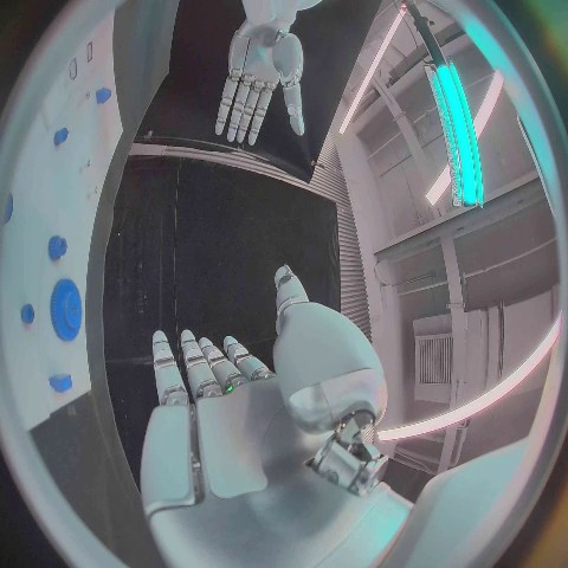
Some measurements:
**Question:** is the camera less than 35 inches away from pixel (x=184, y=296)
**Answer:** yes

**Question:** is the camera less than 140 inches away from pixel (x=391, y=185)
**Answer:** yes

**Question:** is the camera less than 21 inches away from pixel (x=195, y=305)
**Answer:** no

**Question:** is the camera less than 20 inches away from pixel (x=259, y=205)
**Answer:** no

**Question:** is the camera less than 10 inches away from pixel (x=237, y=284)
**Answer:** no

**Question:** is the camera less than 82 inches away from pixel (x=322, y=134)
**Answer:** yes

